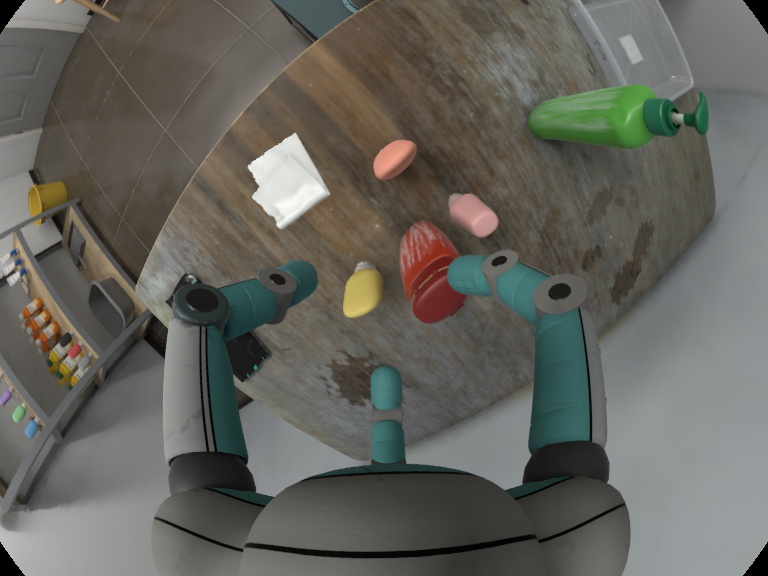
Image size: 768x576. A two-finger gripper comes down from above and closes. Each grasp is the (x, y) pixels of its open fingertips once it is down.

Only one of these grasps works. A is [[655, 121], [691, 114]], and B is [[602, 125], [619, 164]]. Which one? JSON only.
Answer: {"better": "A", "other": "misses"}

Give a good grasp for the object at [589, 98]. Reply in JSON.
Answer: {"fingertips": [[659, 88], [682, 150]]}

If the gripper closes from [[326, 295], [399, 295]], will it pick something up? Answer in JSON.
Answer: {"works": false, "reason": "blocked"}

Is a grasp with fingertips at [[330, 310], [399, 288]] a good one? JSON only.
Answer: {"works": false, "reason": "blocked"}

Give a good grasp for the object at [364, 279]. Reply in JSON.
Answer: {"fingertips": [[332, 283], [395, 307]]}

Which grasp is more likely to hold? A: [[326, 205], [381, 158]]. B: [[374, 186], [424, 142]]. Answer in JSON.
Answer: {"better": "B", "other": "finger_hits_object"}

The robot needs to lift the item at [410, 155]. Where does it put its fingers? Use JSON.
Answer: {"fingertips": [[380, 142], [408, 175]]}

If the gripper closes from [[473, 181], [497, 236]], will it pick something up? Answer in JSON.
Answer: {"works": true}

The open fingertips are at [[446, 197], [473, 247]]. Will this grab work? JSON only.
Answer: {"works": false, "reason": "blocked"}

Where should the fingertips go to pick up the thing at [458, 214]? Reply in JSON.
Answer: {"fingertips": [[469, 184], [479, 245]]}

